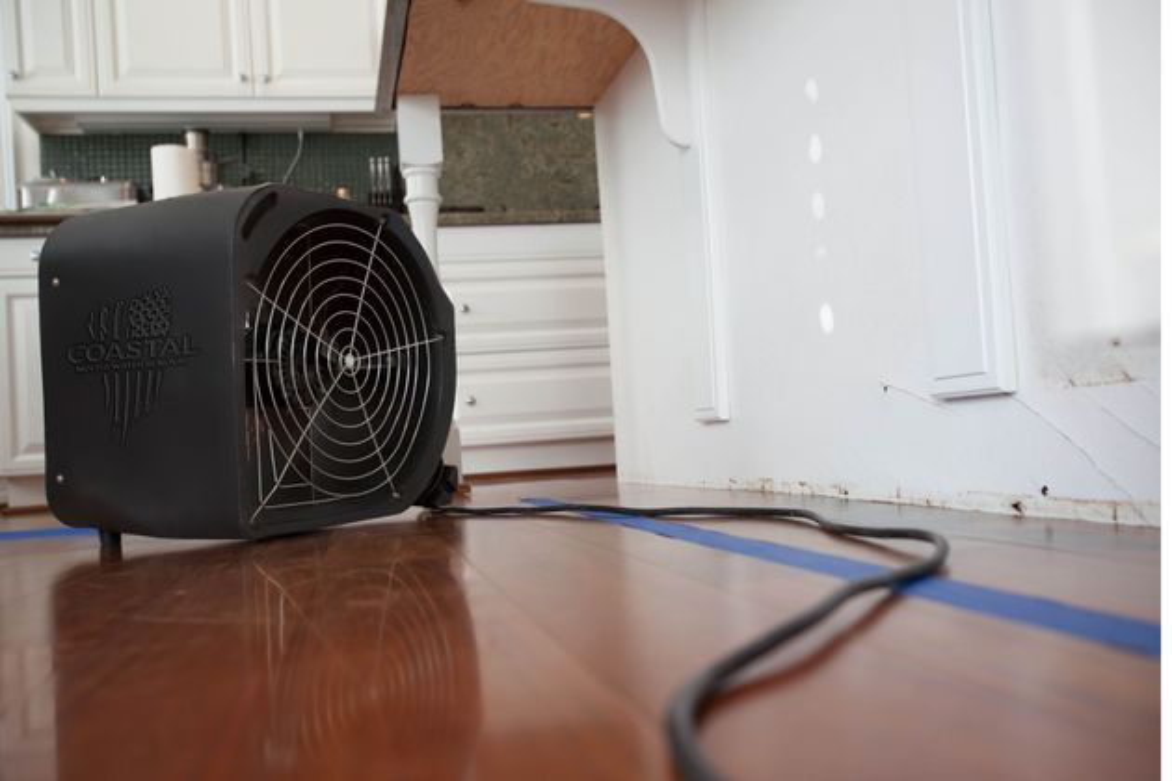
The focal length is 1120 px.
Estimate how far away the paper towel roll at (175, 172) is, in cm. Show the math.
Opposite edges: (175, 144), (175, 197)
Physical size ≈ 17.0 cm
Size in pixels = 197 - 144 = 53 px
Depth = focal length · physical size / size in pixels = 1120 · 17.0 / 53 = 359.2 cm
